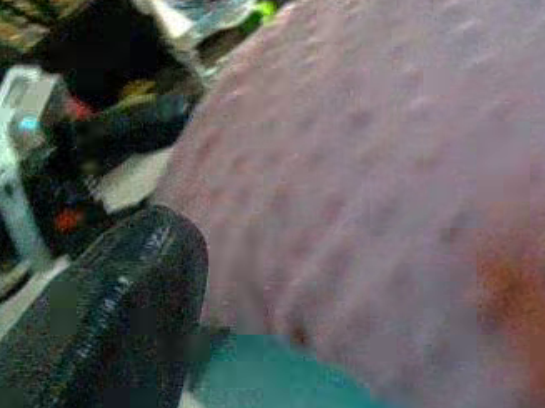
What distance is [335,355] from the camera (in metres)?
0.227

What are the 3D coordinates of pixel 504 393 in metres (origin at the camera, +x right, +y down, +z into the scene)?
(0.056, 0.046, 0.161)

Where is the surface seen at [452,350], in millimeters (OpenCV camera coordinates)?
(48, 39, 179)

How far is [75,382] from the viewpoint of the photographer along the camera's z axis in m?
0.067

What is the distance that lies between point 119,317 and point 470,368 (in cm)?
12.2

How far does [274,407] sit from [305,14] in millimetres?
213

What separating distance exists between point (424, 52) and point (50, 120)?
214 mm

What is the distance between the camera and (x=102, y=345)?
0.071 m

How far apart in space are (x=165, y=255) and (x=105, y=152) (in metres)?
0.324

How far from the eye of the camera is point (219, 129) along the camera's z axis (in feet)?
1.174

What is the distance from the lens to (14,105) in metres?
0.375

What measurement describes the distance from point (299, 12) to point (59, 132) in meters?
0.148

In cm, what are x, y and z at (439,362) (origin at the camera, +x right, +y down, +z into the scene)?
(4.6, 4.3, 18.3)

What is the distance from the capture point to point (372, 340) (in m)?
0.208

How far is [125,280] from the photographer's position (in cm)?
8.0

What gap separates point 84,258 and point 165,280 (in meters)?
0.010

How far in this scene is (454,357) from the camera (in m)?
0.178

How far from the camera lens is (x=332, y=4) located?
362mm
